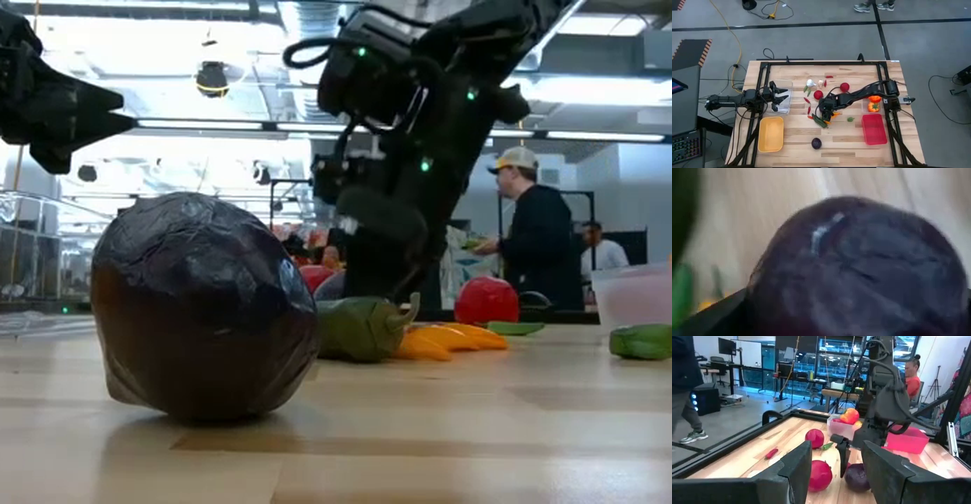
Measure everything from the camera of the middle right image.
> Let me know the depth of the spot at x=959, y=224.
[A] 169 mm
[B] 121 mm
[B]
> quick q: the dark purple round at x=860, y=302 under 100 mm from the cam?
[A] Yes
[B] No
[A]
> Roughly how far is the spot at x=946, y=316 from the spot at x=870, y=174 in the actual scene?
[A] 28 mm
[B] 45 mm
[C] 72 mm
[C]
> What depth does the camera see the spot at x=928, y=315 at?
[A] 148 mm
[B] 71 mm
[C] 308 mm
[B]
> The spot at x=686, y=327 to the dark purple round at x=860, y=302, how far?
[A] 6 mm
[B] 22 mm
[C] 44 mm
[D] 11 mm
[C]
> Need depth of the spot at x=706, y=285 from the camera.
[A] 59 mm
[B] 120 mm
[B]
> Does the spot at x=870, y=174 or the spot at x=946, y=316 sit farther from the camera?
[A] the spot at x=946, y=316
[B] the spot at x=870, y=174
[B]
